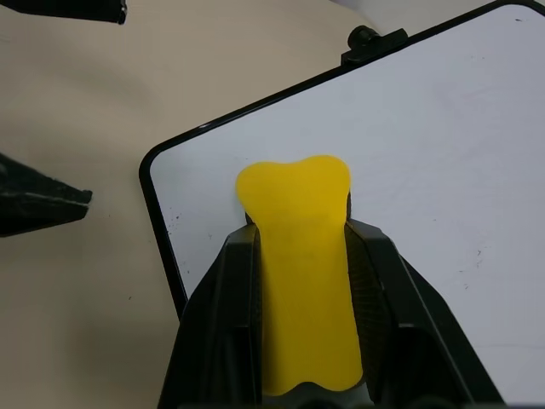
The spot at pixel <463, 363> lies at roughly 5.7 cm from the camera.
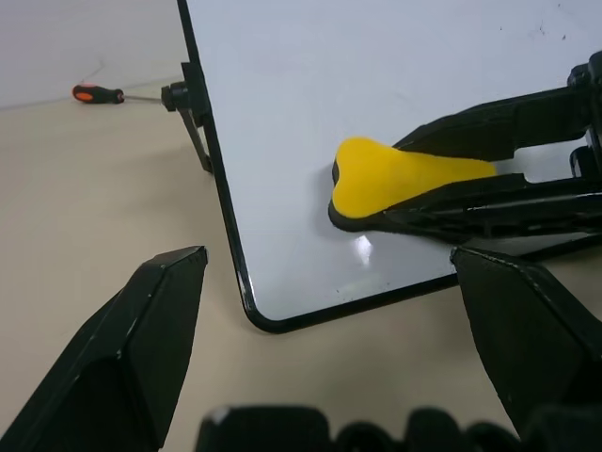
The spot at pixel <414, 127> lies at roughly 18.3 cm from the camera.
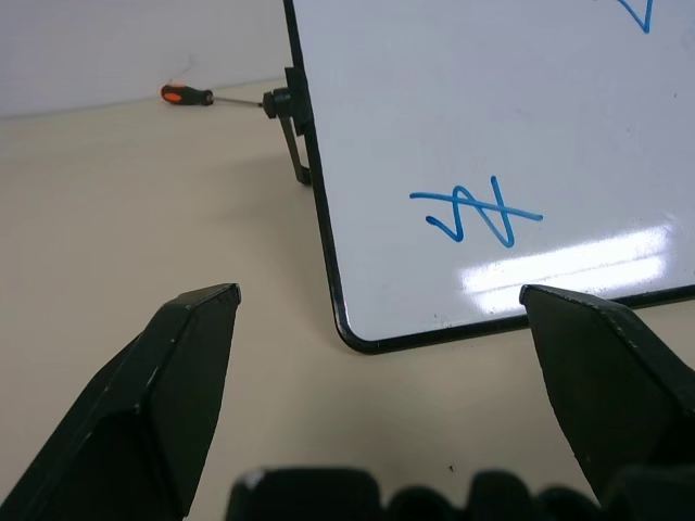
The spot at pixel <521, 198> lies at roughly 18.4 cm from the camera.
